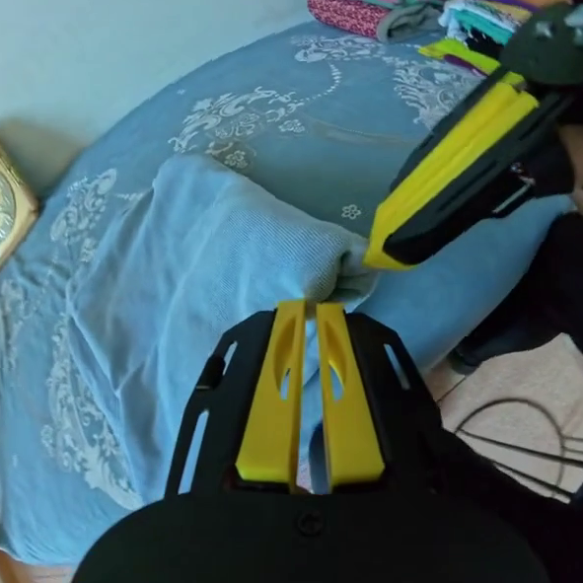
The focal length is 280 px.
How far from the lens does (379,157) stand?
502 millimetres

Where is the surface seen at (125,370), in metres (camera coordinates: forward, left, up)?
(0.409, 0.283, -0.127)

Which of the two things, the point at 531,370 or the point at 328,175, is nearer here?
the point at 328,175

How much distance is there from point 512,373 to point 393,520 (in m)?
1.309

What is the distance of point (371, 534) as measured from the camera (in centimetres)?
4.0

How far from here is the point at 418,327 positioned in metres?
0.362

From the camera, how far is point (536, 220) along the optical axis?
390 millimetres

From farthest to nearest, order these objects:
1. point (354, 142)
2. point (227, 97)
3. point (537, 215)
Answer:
point (227, 97)
point (354, 142)
point (537, 215)

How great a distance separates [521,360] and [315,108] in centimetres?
125.4

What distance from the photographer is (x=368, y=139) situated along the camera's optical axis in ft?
1.747

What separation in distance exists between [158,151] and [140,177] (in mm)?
103

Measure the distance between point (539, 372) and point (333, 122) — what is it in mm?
1280

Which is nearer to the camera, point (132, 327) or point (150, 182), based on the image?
point (132, 327)

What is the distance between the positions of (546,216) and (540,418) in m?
1.000

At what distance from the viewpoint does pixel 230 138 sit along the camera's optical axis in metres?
0.652

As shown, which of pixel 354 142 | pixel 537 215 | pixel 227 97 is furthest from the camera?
pixel 227 97

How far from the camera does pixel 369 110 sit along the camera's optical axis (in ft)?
1.902

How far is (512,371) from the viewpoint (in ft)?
3.017

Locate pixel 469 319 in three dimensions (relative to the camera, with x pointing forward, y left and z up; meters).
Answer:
(0.367, -0.271, -0.038)

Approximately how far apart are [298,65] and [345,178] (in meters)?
0.624

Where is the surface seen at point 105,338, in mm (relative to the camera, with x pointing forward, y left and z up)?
(435, 341, -79)

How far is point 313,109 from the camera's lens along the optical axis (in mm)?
628
